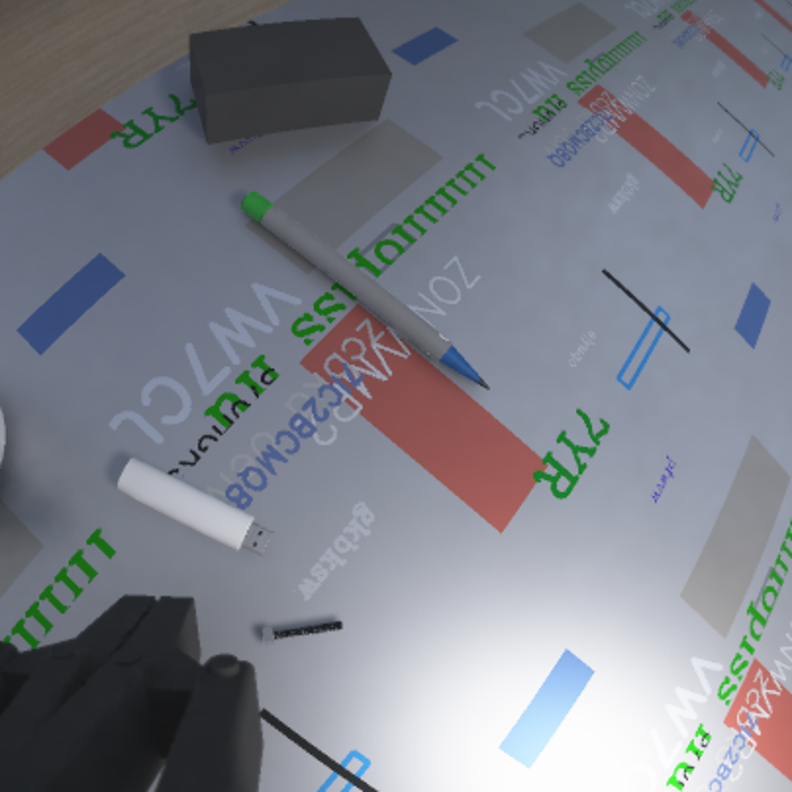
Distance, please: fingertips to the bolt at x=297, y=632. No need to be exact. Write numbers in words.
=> six centimetres
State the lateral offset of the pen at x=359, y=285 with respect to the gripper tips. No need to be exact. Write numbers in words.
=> four centimetres to the right
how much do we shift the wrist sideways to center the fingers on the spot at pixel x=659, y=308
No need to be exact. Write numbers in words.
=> seventeen centimetres to the right
